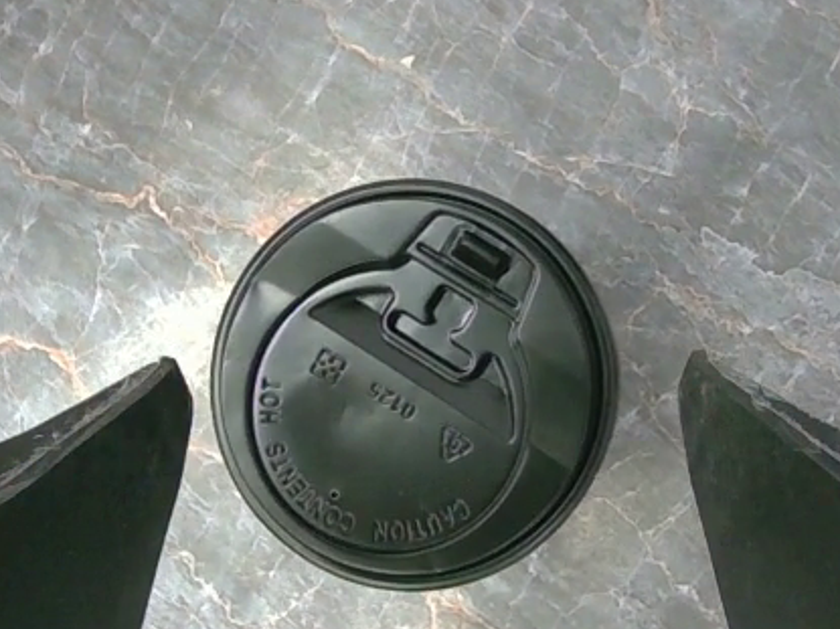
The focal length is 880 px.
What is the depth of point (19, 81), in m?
0.324
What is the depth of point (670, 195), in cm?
29.7
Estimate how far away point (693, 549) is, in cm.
28.9
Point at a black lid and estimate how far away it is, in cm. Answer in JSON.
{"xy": [411, 350], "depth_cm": 17.9}
